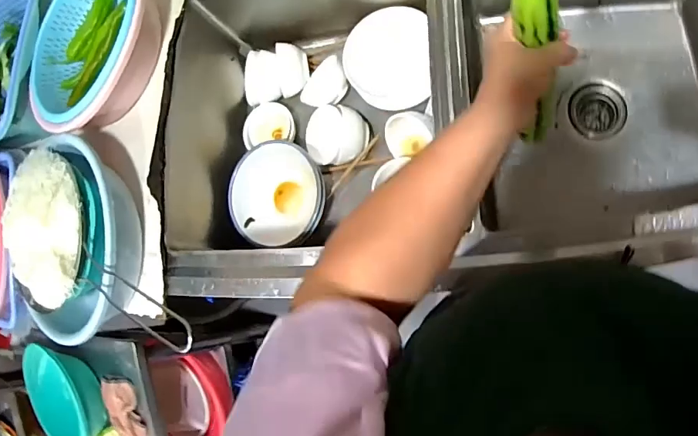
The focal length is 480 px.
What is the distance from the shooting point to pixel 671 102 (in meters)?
0.73

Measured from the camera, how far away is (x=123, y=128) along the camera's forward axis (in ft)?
2.55

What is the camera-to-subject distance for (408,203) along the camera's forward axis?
0.35 m

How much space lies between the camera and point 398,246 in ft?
1.14

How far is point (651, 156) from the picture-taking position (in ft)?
2.41

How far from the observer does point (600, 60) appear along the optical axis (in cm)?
78.5

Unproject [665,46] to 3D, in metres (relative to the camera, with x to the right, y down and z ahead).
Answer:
(0.603, -0.328, 0.724)

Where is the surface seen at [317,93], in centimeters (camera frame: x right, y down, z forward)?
(-6.8, -24.2, 92.6)

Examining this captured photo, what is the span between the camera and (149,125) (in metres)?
0.75

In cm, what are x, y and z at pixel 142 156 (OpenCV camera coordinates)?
(-35.8, -8.6, 75.0)

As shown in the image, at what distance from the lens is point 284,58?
0.91 m

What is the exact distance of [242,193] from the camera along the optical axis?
3.009ft
